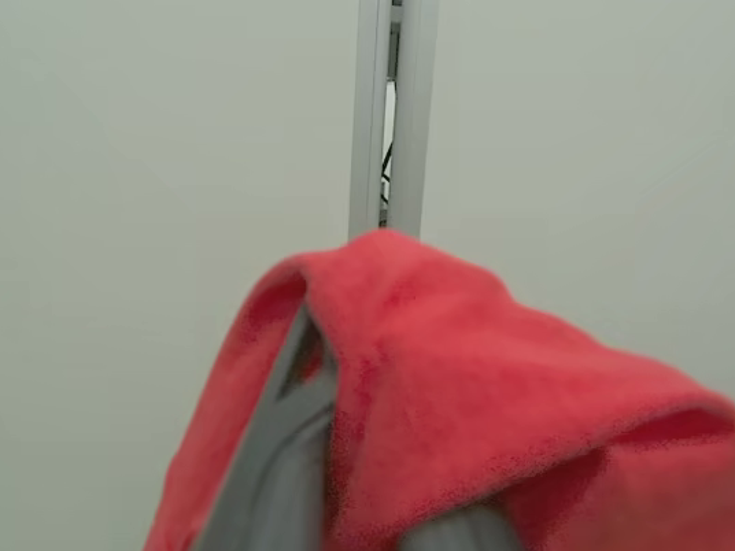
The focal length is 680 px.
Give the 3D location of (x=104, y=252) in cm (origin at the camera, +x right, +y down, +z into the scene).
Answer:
(-25.7, -2.2, 65.5)

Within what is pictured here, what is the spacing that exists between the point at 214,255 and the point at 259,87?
17.1 cm

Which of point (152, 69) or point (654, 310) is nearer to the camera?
point (152, 69)

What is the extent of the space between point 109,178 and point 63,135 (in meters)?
0.056

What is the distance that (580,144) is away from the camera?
2.269 ft

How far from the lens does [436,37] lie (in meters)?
0.646

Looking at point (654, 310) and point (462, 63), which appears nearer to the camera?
point (462, 63)

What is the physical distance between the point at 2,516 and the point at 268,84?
1.739 ft

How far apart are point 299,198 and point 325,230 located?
0.042 metres

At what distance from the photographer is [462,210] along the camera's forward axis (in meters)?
0.694

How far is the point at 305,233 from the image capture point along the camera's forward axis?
2.222 ft

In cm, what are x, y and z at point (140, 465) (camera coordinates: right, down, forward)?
(-24.1, 20.2, 71.5)

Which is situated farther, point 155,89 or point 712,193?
point 712,193

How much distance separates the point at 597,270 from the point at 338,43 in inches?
14.31

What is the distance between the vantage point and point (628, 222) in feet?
2.361

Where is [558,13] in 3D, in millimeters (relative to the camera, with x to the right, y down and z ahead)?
(187, -258, 654)

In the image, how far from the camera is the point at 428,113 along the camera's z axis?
0.664 meters

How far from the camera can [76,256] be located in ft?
2.138

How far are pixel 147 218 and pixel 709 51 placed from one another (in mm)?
593

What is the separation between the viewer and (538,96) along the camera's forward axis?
673 mm

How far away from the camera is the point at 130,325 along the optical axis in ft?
2.219
